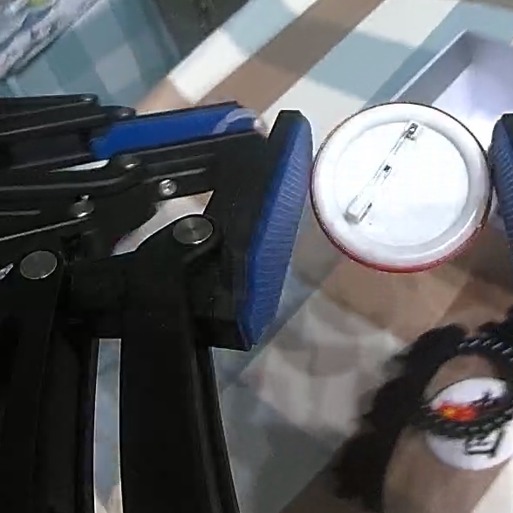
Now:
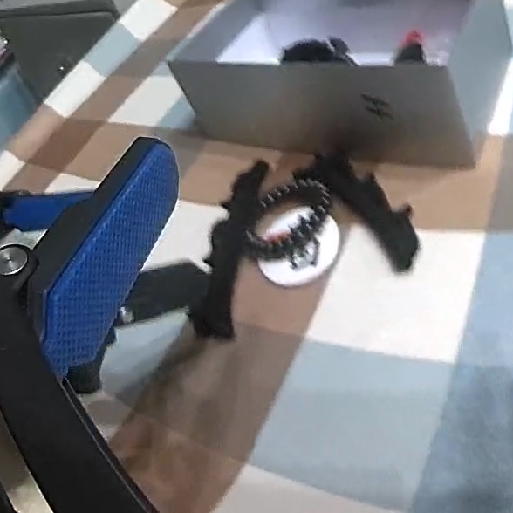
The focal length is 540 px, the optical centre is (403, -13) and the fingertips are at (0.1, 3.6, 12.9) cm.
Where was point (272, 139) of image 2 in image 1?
[465, 254]
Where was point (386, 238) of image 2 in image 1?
out of view
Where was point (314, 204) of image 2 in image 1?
[504, 377]
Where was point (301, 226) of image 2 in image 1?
[484, 407]
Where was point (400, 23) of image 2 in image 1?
out of view
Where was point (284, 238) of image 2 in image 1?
[462, 419]
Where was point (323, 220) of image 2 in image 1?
[511, 408]
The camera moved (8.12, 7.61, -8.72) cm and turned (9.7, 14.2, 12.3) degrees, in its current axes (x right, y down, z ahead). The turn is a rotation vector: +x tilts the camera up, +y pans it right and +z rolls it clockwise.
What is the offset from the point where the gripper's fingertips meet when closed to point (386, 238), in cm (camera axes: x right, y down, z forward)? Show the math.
In image 1: out of view, so can't triangulate
Depth by eye ~ 21.9 cm
Right of the camera ~ -0.7 cm
Down from the camera ~ 11.0 cm
From the fingertips = (right, down, depth) - fingertips = (-0.7, 11.0, 21.9) - (0.1, 3.6, 12.9) = (-0.8, 7.4, 9.0) cm
Between the fingers? no
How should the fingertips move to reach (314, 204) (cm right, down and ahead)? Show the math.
In image 1: (504, 377)
Lens distortion: too large to triangulate
Depth by eye ~ 23.7 cm
Right of the camera ~ -4.2 cm
Down from the camera ~ 10.2 cm
From the fingertips = (right, down, depth) - fingertips = (-4.2, 10.2, 23.7) - (0.1, 3.6, 12.9) = (-4.3, 6.6, 10.8) cm
Between the fingers? no
